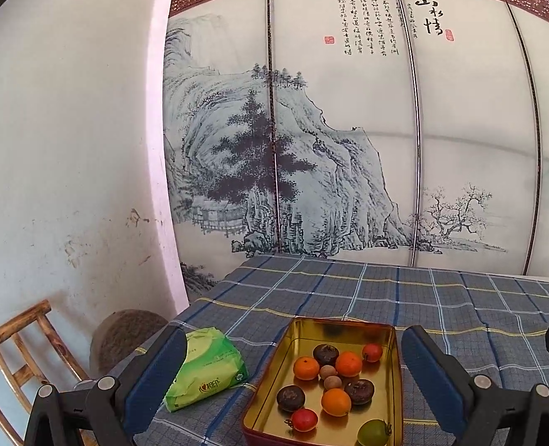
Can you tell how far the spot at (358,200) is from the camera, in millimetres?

838 millimetres.

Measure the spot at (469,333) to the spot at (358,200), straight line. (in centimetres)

57.4 centimetres.

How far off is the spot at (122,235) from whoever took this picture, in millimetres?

924 millimetres.

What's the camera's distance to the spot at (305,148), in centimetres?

84.8 centimetres.

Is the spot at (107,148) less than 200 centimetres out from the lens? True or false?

True.

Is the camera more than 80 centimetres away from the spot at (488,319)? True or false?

False.

